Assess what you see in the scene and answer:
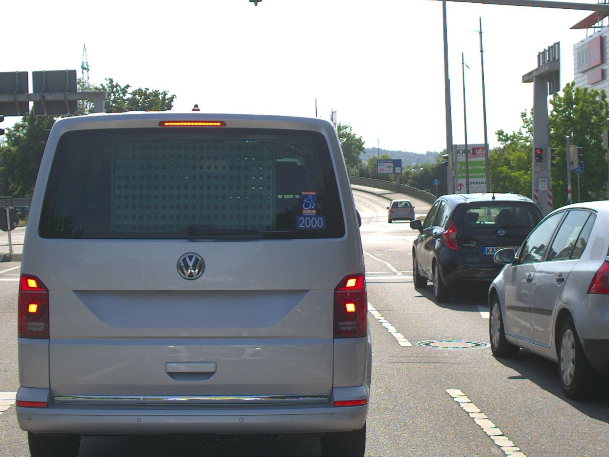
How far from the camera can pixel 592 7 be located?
27.3 m

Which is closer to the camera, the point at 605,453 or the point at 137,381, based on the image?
the point at 137,381

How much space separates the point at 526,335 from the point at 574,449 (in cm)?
348

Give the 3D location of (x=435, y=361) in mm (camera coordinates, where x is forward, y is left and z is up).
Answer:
(12011, -1205, -1212)

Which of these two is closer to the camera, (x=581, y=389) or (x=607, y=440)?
(x=607, y=440)

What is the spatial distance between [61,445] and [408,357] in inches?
234

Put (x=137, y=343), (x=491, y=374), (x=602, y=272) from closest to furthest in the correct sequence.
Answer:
(x=137, y=343) → (x=602, y=272) → (x=491, y=374)

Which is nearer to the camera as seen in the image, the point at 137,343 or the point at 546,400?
the point at 137,343

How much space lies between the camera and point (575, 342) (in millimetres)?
9875

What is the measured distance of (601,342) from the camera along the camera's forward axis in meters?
9.20

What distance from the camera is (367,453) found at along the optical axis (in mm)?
7082

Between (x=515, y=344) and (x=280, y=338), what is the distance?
5.85 metres

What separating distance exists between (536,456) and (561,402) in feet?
6.66

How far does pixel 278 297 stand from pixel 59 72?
48006 millimetres

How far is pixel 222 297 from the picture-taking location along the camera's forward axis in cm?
668

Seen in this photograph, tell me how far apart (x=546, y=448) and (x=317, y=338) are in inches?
87.1

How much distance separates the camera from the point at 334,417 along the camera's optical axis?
21.2ft

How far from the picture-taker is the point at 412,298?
19.1 m

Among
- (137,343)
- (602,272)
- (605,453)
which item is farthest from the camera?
(602,272)

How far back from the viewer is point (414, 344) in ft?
44.2

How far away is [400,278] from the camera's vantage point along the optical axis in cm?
2292

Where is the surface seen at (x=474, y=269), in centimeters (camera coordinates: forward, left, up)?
(1774, -231, -55)

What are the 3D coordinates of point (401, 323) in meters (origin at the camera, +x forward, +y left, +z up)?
(15.59, -1.15, -1.12)
